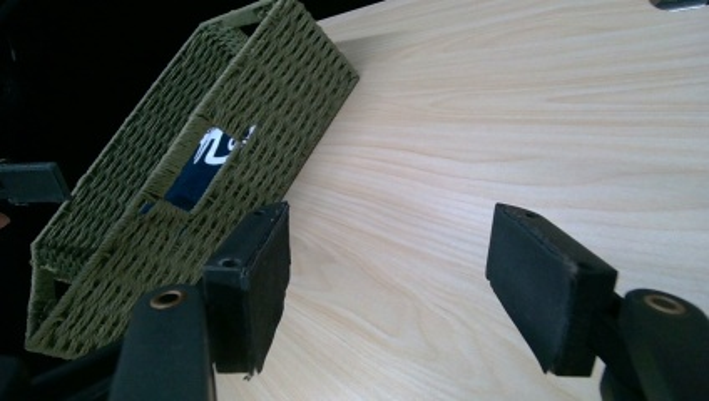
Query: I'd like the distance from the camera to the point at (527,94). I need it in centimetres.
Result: 26.8 cm.
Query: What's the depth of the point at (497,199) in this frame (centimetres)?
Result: 24.0 cm.
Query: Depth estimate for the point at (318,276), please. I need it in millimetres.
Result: 303 mm.
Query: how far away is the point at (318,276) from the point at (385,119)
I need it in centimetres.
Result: 16.4 cm.
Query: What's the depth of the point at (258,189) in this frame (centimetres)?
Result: 37.1 cm.
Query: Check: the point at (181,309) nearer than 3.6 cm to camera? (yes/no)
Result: No.
